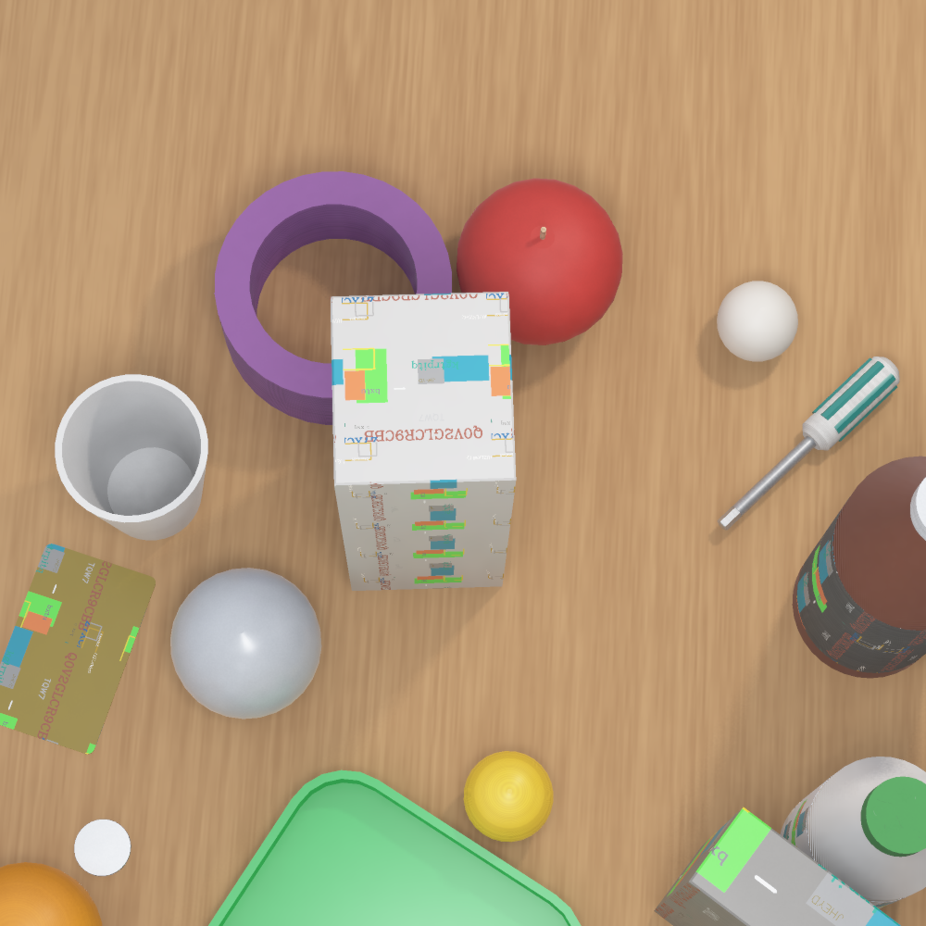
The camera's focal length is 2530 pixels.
sensor-to-screwdriver seen at column 827, row 425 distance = 1165 millimetres
sensor-to-card seen at column 70, row 647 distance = 1153 millimetres
sensor-to-cup seen at column 134, row 455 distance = 1172 millimetres
sensor-to-bottle seen at column 867, row 828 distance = 987 millimetres
sensor-to-surface at column 791, row 170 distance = 1214 millimetres
sensor-to-surface at column 436, row 539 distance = 1059 millimetres
dist the surface at column 36, row 723 to the surface at column 791, row 170 = 440 millimetres
Euclidean distance the screwdriver seen at column 827, row 425 to the cup seen at column 134, row 455 = 320 millimetres
